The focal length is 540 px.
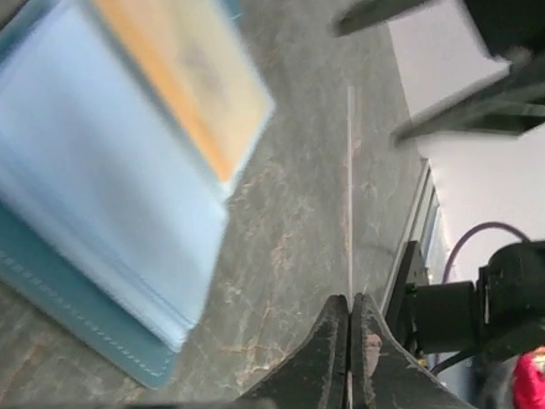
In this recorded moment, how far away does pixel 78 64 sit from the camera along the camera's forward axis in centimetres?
16.7

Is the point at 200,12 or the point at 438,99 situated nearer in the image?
the point at 200,12

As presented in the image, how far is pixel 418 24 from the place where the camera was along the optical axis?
641 millimetres

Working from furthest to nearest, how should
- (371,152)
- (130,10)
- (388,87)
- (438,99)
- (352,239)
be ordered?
(438,99), (388,87), (371,152), (352,239), (130,10)

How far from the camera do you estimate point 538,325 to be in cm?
38.1

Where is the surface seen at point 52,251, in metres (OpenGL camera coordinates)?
(-0.057, -0.013, -0.151)

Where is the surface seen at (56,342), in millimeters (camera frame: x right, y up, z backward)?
(-59, -39, -157)

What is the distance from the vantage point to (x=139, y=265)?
171 millimetres

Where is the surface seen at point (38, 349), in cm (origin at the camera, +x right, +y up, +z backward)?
(-6.2, -3.9, -15.2)

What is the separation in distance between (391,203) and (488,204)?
11.14 inches

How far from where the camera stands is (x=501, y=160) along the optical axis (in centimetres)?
68.4

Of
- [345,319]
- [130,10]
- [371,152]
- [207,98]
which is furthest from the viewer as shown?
[371,152]

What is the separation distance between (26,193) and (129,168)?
1.49 inches

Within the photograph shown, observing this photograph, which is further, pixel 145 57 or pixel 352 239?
pixel 352 239

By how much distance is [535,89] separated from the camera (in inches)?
7.82

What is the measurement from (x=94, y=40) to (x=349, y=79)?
0.984 ft

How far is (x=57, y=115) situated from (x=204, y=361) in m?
0.108

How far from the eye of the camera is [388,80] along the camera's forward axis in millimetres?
582

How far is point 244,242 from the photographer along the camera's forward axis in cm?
25.6

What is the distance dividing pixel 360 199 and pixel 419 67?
311mm

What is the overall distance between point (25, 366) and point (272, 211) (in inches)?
6.15

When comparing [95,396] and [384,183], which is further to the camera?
[384,183]

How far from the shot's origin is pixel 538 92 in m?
0.201
